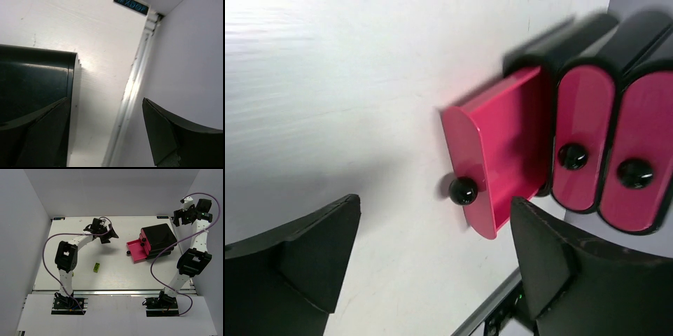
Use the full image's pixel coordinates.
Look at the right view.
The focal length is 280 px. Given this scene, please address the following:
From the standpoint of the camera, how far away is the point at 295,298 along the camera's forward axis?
0.087 m

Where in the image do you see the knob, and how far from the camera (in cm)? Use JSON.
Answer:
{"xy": [463, 190], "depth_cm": 27.8}

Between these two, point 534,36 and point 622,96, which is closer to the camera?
point 622,96

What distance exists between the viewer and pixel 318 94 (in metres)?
0.178

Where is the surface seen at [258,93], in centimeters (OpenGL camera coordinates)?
(-10.6, 4.4, -15.5)

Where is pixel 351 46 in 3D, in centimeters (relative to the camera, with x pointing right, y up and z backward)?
(-6.2, 8.4, -18.3)

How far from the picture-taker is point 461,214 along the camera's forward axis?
345 mm

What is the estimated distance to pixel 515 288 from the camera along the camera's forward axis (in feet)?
1.819

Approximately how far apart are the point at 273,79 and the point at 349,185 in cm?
9.1

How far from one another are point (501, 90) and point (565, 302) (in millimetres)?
214

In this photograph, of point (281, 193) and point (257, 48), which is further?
point (281, 193)

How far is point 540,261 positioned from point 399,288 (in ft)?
0.780

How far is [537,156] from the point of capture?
0.386 meters

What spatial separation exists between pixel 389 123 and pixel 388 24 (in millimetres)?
73

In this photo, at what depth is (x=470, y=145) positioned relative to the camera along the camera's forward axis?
0.256m

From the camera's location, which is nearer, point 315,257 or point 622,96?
point 315,257

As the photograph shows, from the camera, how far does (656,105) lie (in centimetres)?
22.5

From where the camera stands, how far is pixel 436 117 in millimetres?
260
